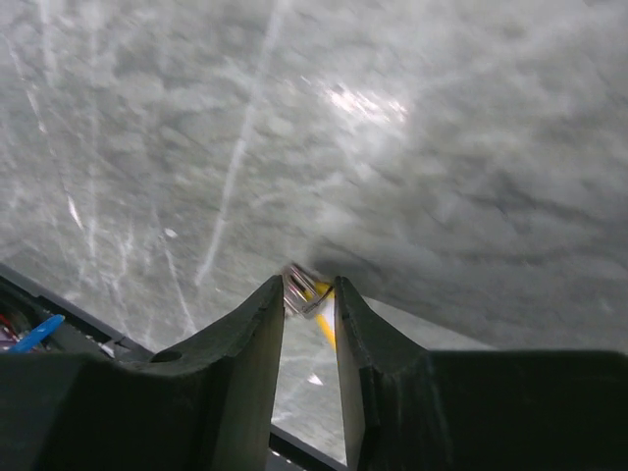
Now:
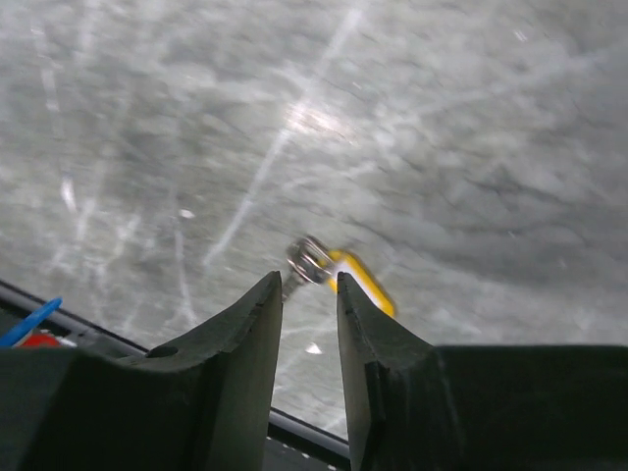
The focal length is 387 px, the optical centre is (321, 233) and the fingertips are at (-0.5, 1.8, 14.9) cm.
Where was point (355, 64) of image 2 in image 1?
[299, 53]
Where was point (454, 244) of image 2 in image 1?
[452, 275]
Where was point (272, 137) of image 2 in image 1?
[230, 149]
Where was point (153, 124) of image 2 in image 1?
[122, 140]
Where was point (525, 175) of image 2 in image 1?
[535, 184]
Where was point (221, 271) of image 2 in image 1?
[212, 292]
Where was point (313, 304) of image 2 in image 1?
[307, 333]
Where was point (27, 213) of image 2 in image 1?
[50, 230]
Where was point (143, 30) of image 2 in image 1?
[92, 41]
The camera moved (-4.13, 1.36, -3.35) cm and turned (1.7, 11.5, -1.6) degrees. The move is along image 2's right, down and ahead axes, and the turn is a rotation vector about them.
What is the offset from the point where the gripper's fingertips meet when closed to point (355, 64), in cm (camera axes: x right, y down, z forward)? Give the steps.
In image 1: (299, 53)
Lens distortion: small
Without the rotation = (299, 53) rotated by (-1.7, -11.5, 1.6) degrees = (225, 60)
Parallax in x = 225 - 355 = -130 px
Pixels from centre = 225 - 321 = -96 px
Depth = (focal length × move right - pixels from centre × move ahead) / parallax = (387 × (-4.13) - (-96) × (-3.35)) / (-130) = (-1598.31 - 321.6) / (-130) = -1919.91 / (-130) = 14.8 cm
Right of the camera = (x - centre x) × depth / focal length = (355 - 321) × 14.8 / 387 = 1.3 cm
Down from the camera = (y - centre y) × depth / focal length = (64 - 233) × 14.8 / 387 = -6.5 cm
From the fingertips = (right, down, depth) - fingertips = (1.3, -6.5, 14.8) - (-0.5, 1.8, 14.9) = (1.8, -8.3, -0.1) cm
Between the fingers? no
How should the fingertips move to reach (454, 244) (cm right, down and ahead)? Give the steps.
In image 1: (452, 275)
Lens distortion: small
Without the rotation = (452, 275) rotated by (-1.7, -11.5, 1.6) degrees = (369, 287)
Parallax in x = 369 - 454 = -85 px
Pixels from centre = 369 - 321 = 48 px
Depth = (focal length × move right - pixels from centre × move ahead) / parallax = (387 × (-4.13) - 48 × (-3.35)) / (-85) = (-1598.31 - (-160.8)) / (-85) = -1437.51 / (-85) = 16.9 cm
Right of the camera = (x - centre x) × depth / focal length = (454 - 321) × 16.9 / 387 = 5.8 cm
Down from the camera = (y - centre y) × depth / focal length = (244 - 233) × 16.9 / 387 = 0.5 cm
From the fingertips = (right, down, depth) - fingertips = (5.8, 0.5, 16.9) - (-0.5, 1.8, 14.9) = (6.3, -1.3, 2.0) cm
Between the fingers? no
